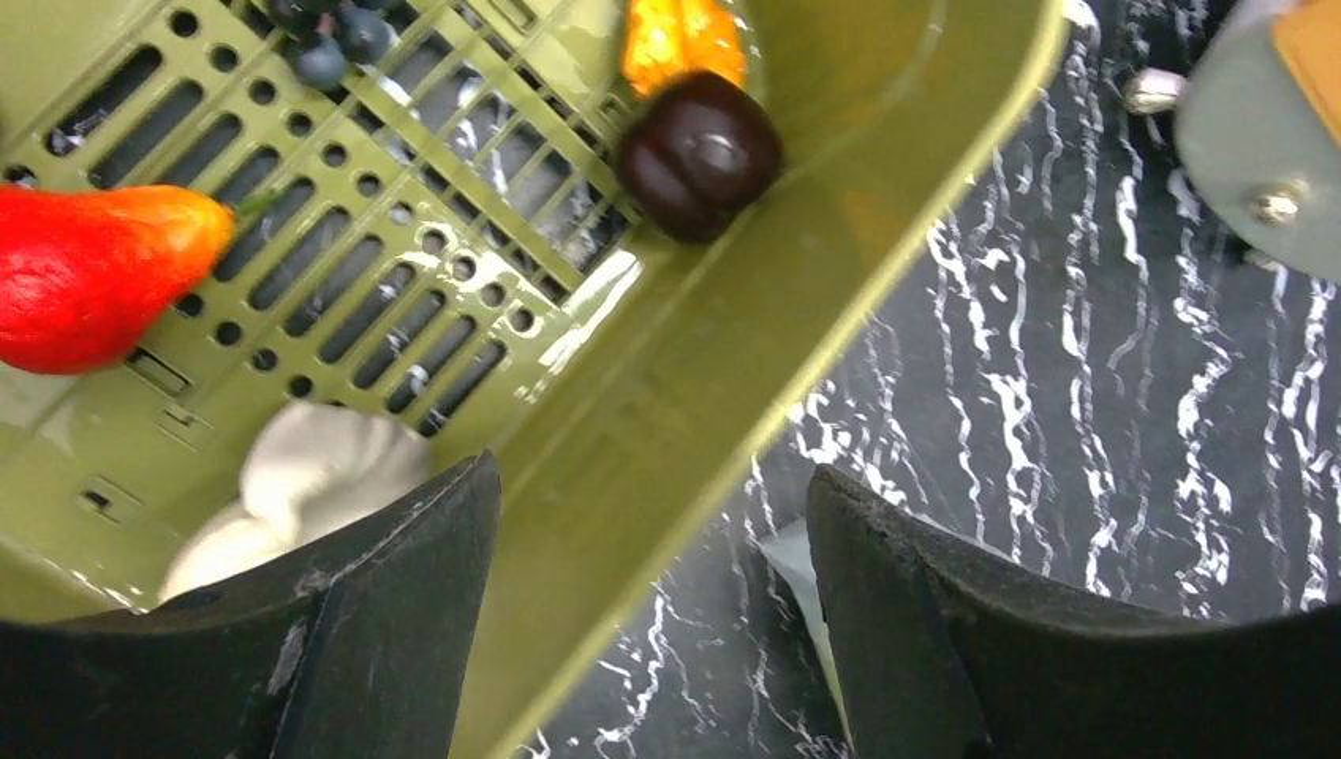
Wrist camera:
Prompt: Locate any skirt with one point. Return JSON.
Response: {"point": null}

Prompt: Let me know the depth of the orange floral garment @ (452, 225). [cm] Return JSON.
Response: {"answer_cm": null}

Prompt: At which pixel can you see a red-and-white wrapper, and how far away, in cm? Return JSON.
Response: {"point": null, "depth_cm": null}

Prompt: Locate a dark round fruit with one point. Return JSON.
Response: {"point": [699, 154]}

